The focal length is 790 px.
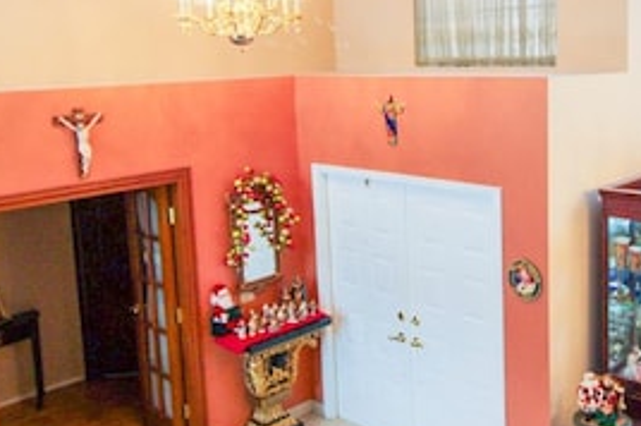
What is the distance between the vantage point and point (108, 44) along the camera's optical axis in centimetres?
681

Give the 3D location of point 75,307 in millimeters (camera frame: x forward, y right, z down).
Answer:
(8832, -2526, 970)

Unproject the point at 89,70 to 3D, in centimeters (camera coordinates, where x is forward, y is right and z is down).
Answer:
(675, -186, -119)

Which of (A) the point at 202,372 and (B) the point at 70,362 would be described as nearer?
(A) the point at 202,372

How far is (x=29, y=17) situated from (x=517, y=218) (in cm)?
404

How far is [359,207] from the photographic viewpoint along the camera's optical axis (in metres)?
6.69

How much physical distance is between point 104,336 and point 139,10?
12.1ft

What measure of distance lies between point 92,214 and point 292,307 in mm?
2744

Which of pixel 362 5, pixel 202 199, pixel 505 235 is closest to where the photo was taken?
pixel 505 235

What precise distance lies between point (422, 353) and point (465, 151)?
5.83 feet

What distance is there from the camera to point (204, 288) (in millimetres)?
6626

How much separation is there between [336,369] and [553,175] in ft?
10.2

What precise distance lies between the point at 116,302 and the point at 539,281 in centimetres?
508

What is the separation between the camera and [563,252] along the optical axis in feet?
17.4

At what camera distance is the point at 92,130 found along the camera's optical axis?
581cm

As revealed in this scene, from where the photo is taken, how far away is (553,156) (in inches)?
200

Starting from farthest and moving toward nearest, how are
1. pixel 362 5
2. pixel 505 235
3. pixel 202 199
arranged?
pixel 362 5
pixel 202 199
pixel 505 235

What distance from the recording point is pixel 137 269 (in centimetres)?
703

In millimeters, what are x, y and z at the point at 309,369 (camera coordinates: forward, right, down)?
(7554, -66, 1447)

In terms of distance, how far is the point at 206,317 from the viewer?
6683 mm

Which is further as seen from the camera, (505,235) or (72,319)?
(72,319)

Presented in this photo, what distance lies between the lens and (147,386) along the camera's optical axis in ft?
24.3

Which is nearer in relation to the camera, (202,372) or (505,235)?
(505,235)
